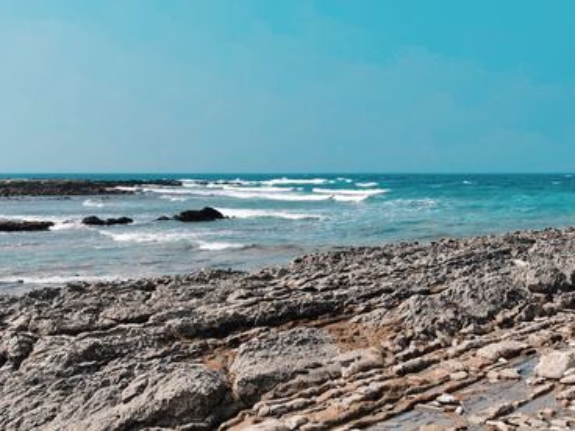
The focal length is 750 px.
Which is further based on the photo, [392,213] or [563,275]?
[392,213]

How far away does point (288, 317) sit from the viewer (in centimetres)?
1038

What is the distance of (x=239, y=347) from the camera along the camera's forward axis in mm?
8951

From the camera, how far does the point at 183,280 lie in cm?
1419

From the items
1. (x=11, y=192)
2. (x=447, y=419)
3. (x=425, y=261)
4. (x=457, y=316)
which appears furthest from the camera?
(x=11, y=192)

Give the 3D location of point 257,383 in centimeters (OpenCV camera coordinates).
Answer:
(-31, 170, 758)

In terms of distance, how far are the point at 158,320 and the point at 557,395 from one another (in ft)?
17.8

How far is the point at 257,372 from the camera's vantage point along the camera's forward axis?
25.4 ft

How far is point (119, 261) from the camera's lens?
21461mm

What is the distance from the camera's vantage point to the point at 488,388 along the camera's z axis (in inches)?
278

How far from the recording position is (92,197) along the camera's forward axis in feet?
229

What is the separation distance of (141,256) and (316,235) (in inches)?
352

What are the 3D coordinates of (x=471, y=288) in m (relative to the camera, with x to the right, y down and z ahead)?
(2.49, 0.99, 10.42)

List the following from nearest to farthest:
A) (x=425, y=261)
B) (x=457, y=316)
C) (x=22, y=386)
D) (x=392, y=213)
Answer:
(x=22, y=386)
(x=457, y=316)
(x=425, y=261)
(x=392, y=213)

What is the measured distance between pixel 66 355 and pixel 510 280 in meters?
6.09

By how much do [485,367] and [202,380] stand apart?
9.20ft

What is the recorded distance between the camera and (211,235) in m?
30.2

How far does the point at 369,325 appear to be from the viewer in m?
9.88

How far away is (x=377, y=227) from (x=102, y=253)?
1307 centimetres

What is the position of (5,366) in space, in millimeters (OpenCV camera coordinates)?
(-3323, 1780, 8634)

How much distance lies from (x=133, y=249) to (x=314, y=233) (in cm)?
824

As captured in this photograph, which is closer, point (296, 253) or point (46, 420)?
point (46, 420)

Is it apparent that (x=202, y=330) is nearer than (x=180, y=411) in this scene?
No
